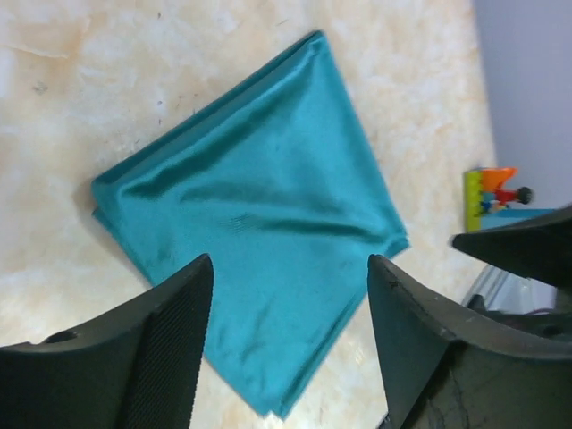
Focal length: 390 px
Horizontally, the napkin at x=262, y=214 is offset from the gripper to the left.
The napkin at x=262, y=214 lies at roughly 310 millimeters from the camera.
